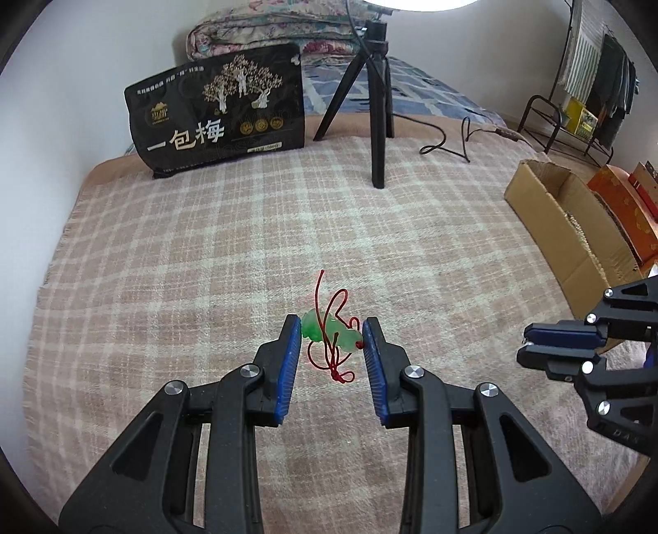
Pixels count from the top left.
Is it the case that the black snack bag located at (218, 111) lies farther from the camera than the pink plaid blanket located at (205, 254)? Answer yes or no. Yes
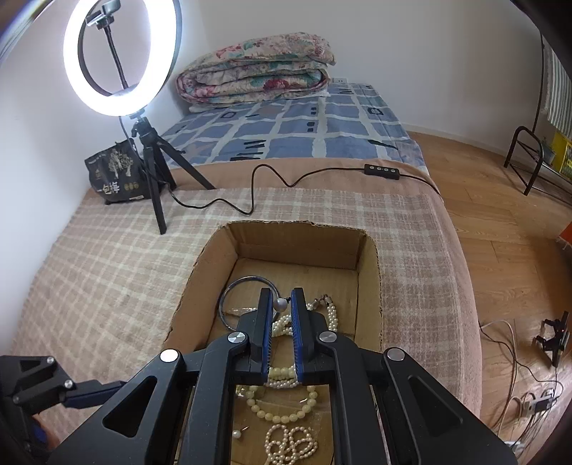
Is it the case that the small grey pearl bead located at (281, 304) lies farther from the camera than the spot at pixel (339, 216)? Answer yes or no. No
